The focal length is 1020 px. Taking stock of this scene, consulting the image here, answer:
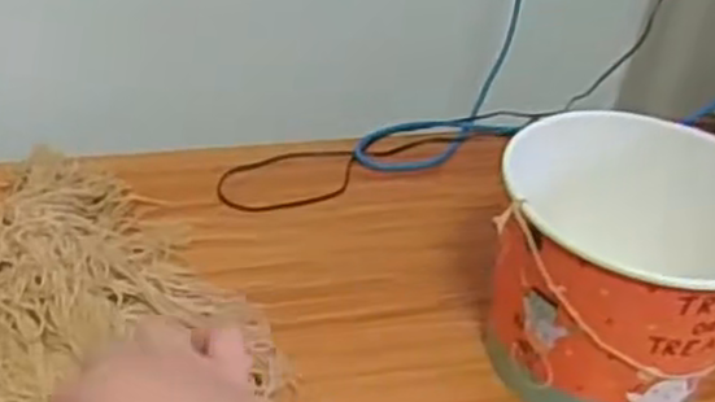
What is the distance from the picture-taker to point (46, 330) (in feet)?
1.735

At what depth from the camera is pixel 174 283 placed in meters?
0.602

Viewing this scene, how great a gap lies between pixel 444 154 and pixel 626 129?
0.224 m

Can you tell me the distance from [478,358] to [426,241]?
10.8 cm

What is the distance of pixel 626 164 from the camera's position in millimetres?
615

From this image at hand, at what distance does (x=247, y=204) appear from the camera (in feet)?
2.449

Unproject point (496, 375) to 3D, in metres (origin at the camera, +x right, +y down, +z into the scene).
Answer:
(0.085, 0.108, 0.641)

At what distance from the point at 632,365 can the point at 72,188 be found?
384 millimetres

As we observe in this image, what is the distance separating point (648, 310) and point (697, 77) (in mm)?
572

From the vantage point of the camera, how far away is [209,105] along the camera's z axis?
1088 millimetres

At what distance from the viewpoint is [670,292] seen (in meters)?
0.530

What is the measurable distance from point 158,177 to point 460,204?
222 mm

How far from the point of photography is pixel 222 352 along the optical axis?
46.7cm

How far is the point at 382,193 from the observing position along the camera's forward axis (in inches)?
30.19

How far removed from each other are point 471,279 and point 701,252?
143 mm

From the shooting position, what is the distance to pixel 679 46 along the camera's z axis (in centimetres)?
105.9

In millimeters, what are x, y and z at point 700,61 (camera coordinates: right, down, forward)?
(335, -138, 1039)

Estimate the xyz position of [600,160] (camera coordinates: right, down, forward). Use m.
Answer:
(0.142, -0.024, 0.616)
